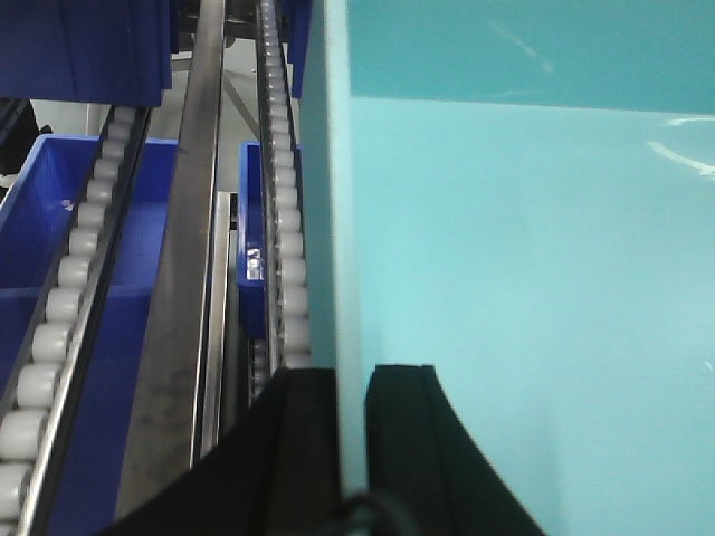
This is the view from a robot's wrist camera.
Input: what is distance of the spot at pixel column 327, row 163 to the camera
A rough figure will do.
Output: 125 mm
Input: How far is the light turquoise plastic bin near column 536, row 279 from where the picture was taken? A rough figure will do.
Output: 214 mm
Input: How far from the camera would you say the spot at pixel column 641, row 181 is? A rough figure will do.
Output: 230 mm
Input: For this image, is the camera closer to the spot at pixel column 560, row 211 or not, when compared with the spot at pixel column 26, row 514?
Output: yes
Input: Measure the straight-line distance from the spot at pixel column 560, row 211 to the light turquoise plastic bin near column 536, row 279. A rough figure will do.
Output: 30 mm
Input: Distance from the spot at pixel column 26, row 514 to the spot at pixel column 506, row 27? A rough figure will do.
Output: 343 mm
